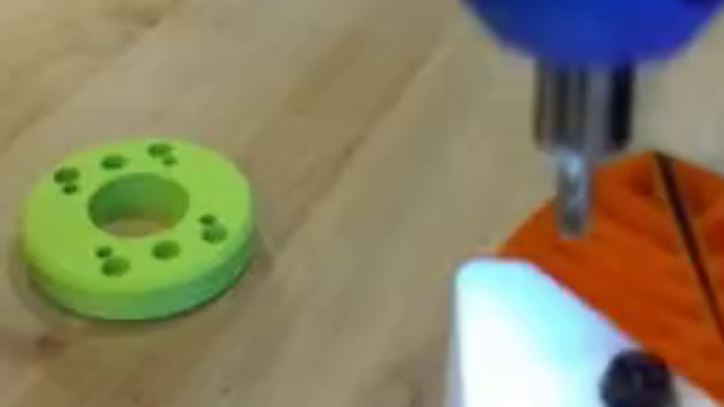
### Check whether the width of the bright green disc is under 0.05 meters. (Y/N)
N.

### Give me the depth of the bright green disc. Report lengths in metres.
The distance from the camera to the bright green disc is 0.407 meters.

